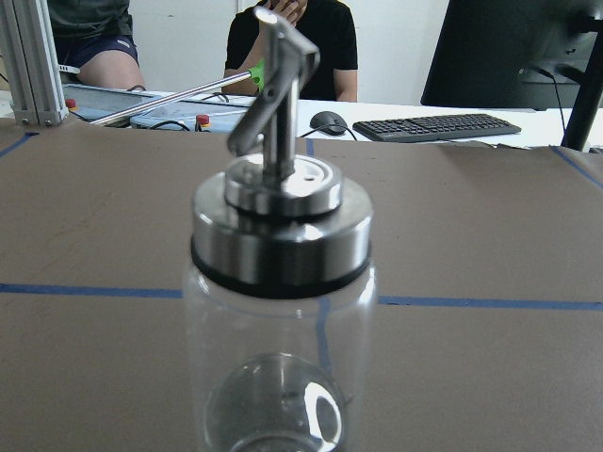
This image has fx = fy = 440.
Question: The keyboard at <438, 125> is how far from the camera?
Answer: 111.5 centimeters

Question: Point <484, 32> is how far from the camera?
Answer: 72.9 centimeters

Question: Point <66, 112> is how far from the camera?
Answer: 65.5 centimeters

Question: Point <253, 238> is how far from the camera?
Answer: 10.2 centimeters

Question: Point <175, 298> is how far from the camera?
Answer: 33.4 centimeters

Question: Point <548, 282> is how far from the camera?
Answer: 38.5 centimeters

